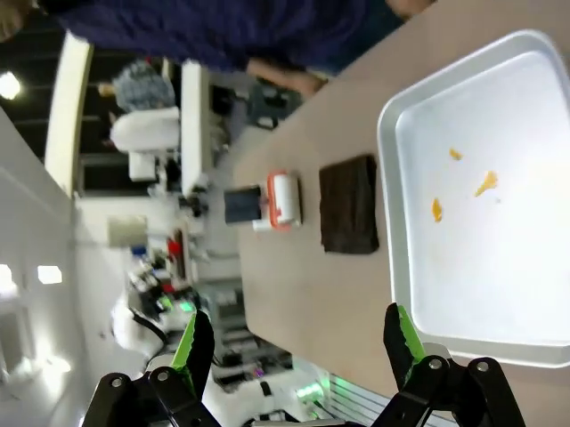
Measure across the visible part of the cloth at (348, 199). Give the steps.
Physical size: about 16.5 cm
Edge pixels: (347, 161), (350, 253)
Apparent size = sqrt((350 - 347)^2 + (253 - 161)^2) = 92 px
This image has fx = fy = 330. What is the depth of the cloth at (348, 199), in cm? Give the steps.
Depth = focal length * physical size / apparent size = 330 * 16.5 / 92 = 59.2 cm
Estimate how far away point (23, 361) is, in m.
2.124
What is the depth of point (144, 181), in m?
5.491
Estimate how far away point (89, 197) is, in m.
5.090
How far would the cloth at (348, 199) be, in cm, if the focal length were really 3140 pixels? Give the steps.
Depth = focal length * physical size / apparent size = 3140 * 16.5 / 92 = 563.2 cm
